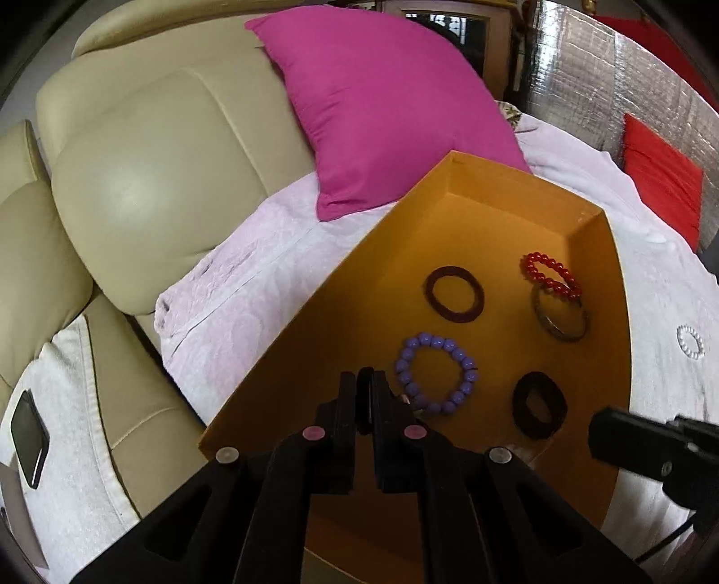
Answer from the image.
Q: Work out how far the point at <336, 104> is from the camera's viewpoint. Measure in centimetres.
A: Around 23.1 centimetres.
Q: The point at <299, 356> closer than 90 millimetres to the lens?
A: Nope.
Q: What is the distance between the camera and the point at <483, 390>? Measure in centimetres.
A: Around 16.0 centimetres.
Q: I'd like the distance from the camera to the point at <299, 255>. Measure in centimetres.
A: Around 25.9 centimetres.
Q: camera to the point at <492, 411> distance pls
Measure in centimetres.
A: Around 15.1 centimetres.
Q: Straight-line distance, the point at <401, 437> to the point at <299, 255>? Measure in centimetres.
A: Around 21.6 centimetres.
